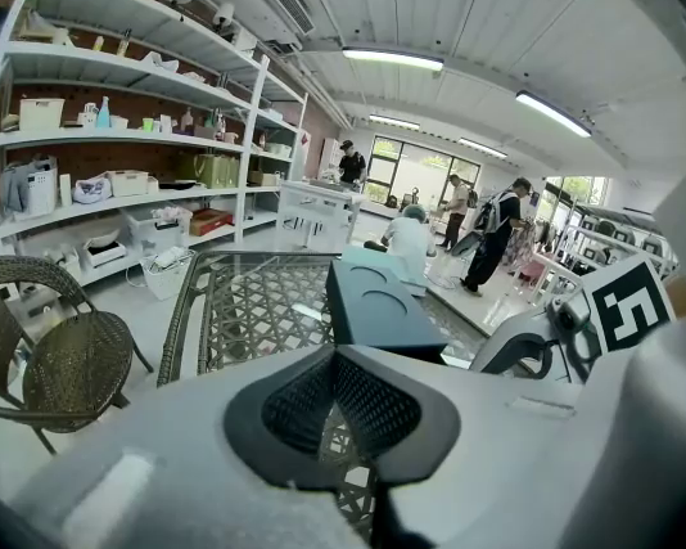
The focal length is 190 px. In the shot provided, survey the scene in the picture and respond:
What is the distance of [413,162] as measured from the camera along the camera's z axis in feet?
15.740

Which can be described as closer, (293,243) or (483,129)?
(293,243)

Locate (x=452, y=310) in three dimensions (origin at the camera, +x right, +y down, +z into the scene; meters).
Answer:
(0.302, 0.103, 0.503)

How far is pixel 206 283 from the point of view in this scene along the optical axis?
356 millimetres

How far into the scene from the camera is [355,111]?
160.19 inches

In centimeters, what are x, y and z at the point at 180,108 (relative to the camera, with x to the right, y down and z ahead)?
(-153.6, -153.7, 107.9)

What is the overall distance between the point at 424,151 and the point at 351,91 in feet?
8.527

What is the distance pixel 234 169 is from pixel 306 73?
7.263ft

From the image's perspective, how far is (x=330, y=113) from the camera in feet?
12.548

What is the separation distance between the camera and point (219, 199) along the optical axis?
6.768 ft

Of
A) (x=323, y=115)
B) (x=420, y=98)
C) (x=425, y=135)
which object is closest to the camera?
(x=420, y=98)

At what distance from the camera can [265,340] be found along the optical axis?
11.66 inches

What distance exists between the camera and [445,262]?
3250 mm

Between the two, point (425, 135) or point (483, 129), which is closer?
point (483, 129)

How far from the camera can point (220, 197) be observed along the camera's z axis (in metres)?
2.068

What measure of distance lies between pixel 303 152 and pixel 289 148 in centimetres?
49.7

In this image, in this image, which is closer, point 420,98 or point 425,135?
point 420,98

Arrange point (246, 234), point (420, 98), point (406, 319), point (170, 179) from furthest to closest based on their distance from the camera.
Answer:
1. point (420, 98)
2. point (246, 234)
3. point (170, 179)
4. point (406, 319)

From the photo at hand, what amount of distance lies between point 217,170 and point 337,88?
3.660 m

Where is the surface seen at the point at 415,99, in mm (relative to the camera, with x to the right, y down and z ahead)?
(1513, -3403, 2849)

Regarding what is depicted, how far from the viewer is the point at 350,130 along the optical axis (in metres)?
4.772

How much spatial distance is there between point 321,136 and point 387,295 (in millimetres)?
5239

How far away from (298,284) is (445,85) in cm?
381.5
